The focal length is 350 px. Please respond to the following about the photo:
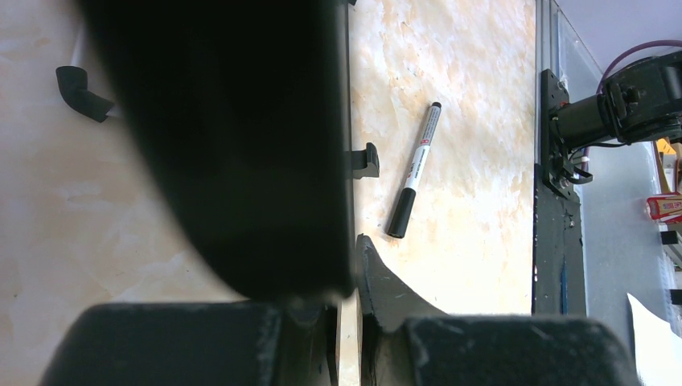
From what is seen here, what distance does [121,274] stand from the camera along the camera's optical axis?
0.503 feet

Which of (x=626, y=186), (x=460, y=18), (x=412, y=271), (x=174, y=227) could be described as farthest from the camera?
(x=626, y=186)

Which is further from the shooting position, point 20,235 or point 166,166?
point 166,166

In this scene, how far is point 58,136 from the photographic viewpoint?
0.149 meters

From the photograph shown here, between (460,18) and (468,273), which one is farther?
(460,18)

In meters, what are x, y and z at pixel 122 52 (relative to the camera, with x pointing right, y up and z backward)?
(-0.112, 0.070, -0.172)

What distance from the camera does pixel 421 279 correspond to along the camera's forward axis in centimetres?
26.9

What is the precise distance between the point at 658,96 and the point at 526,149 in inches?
5.48

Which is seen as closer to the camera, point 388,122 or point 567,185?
point 388,122

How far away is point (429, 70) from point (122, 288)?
0.304 m

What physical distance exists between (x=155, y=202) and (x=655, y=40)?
2.941ft

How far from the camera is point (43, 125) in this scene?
14.7 centimetres

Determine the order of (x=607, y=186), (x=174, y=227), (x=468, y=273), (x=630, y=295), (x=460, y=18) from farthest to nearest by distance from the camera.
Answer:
1. (x=607, y=186)
2. (x=630, y=295)
3. (x=460, y=18)
4. (x=468, y=273)
5. (x=174, y=227)

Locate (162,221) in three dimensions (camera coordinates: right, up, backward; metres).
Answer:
(-0.089, -0.014, -0.168)

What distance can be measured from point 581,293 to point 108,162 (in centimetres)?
50.9

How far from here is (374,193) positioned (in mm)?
257

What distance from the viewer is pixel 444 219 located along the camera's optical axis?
0.992 feet

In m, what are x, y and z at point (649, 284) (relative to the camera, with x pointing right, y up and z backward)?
(0.544, -0.164, -0.617)

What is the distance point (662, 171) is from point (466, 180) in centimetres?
87.7

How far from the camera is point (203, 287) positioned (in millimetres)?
173

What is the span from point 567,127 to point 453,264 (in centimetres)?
30.2

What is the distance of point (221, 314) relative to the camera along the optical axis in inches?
1.43

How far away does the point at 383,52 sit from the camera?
0.980 feet
